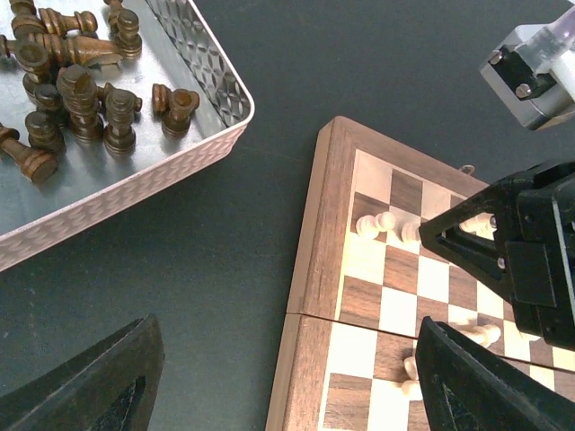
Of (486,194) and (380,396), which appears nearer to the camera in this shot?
(486,194)

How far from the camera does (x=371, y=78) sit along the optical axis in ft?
1.026

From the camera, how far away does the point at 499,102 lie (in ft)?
1.288

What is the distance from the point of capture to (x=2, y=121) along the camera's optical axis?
0.607ft

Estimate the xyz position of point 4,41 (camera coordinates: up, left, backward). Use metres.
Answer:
(0.092, 0.150, -0.183)

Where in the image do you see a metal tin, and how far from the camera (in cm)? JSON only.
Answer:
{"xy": [135, 193], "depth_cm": 18.7}

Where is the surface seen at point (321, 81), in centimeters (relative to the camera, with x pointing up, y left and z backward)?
(11.2, -2.6, -28.7)

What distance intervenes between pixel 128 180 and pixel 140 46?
0.110 m

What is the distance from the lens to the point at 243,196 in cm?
23.5

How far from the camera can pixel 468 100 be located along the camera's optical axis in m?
0.368

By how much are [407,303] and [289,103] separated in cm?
16.9

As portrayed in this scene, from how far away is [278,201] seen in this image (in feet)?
0.805

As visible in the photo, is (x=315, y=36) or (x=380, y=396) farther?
(x=315, y=36)

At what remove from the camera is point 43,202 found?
0.605 feet

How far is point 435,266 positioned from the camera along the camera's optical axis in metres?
0.261

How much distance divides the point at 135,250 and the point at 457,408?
176 millimetres

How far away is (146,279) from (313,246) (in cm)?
10.0

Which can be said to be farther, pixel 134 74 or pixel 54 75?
pixel 134 74
